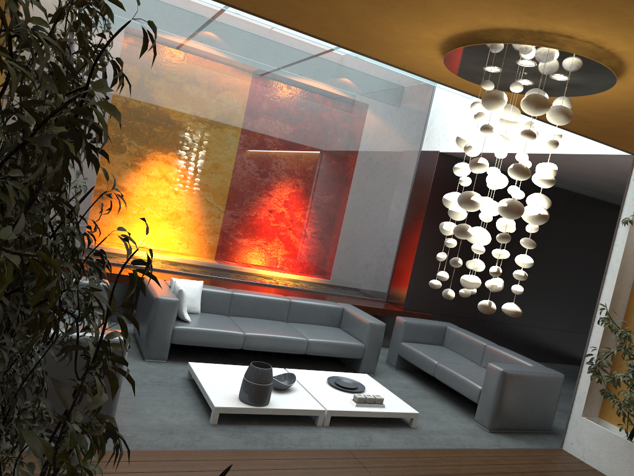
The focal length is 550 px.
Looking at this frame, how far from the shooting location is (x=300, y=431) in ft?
15.0

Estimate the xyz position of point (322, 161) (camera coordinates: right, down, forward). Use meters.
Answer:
(0.08, -1.09, 7.83)

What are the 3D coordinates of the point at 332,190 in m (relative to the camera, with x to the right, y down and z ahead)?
(0.23, -0.69, 7.96)

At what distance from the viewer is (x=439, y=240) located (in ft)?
27.3

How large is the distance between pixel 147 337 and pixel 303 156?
345 centimetres

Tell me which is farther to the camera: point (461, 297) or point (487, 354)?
point (461, 297)

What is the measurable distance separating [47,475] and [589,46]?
3.07 m

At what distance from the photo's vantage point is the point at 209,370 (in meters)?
5.11

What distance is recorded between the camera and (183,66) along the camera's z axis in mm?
6840

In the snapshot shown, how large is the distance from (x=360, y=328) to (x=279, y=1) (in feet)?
14.0

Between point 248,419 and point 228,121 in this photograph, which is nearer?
point 248,419

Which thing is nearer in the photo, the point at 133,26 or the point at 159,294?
the point at 159,294

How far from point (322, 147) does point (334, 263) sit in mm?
1715

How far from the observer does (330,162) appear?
7.88 m

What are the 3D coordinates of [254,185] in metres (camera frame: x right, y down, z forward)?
(-0.85, -0.72, 7.45)

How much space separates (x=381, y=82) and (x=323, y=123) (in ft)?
3.67

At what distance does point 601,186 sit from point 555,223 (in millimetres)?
1421

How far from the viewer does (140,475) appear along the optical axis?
3.39 metres

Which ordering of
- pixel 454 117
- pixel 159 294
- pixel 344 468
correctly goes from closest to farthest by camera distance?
pixel 344 468 < pixel 159 294 < pixel 454 117

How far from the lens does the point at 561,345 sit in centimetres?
981

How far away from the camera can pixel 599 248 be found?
9.83 metres

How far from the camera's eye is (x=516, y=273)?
3.25m

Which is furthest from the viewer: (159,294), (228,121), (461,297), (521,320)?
(521,320)
